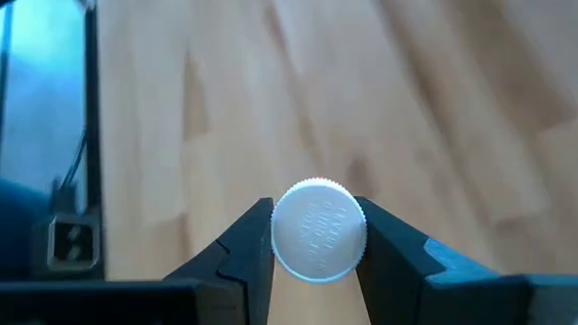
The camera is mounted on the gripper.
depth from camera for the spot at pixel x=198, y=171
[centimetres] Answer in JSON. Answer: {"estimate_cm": 30.9}
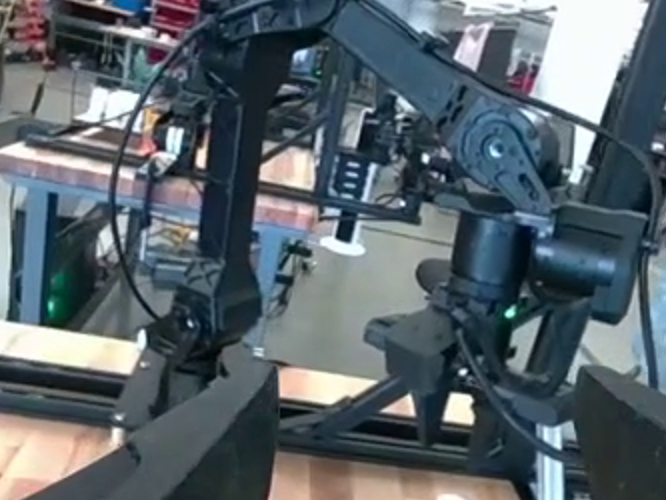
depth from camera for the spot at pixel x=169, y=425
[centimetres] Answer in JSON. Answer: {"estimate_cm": 7.9}
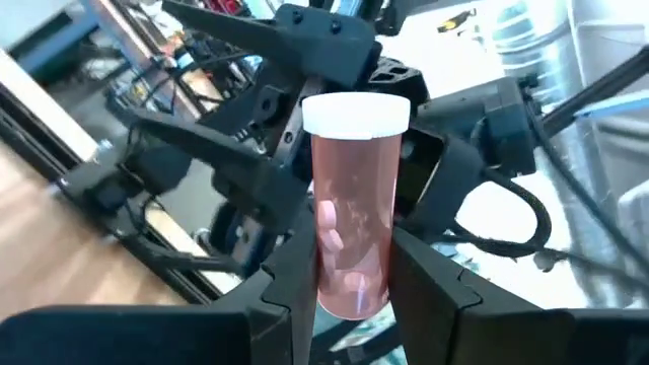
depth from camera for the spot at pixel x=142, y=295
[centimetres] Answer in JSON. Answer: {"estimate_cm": 51.9}
